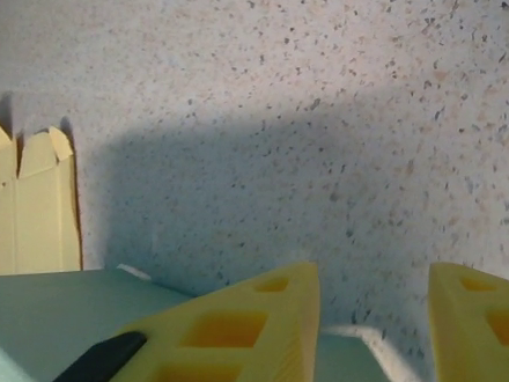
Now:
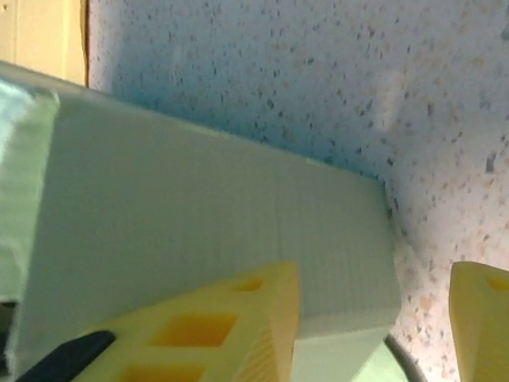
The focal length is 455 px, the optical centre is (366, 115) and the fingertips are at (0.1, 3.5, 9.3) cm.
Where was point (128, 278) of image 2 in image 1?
out of view
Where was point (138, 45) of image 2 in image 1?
[119, 225]
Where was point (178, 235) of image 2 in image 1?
out of view
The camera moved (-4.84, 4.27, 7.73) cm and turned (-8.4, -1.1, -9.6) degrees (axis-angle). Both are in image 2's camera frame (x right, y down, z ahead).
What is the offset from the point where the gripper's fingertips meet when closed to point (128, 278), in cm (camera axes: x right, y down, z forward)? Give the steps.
In image 1: out of view, so can't triangulate
Depth by eye ~ 7.8 cm
Right of the camera = (x - centre x) * depth / focal length = (128 - 366) * 7.8 / 455 = -4.1 cm
Down from the camera = (y - centre y) * depth / focal length = (278 - 115) * 7.8 / 455 = 2.8 cm
Offset = (right, down, depth) - fingertips = (-4.1, 2.8, 7.8) - (0.1, 3.5, 9.3) = (-4.2, -0.7, -1.5) cm
If I closed now, would that point be between the fingertips? maybe
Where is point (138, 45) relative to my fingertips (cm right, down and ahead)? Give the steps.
In image 1: (119, 225)
Lens distortion: small
Corrected for the turn = (119, 225) rotated by (8.4, 1.1, 9.6) degrees = (125, 115)
Parallax in y = 115 - 45 = 70 px
Pixels from centre = 115 - 115 = 0 px
Depth = (focal length * move down - pixels from centre * move ahead) / parallax = (455 * 4.27 - 0 * 7.73) / 70 = (1942.85 - 0) / 70 = 1942.85 / 70 = 27.8 cm
Right of the camera = (x - centre x) * depth / focal length = (138 - 366) * 27.8 / 455 = -13.9 cm
Down from the camera = (y - centre y) * depth / focal length = (45 - 115) * 27.8 / 455 = -4.3 cm
Offset = (right, down, depth) - fingertips = (-13.9, -4.3, 27.8) - (0.1, 3.5, 9.3) = (-14.0, -7.8, 18.5) cm
If I closed now, would that point be between the fingertips? no
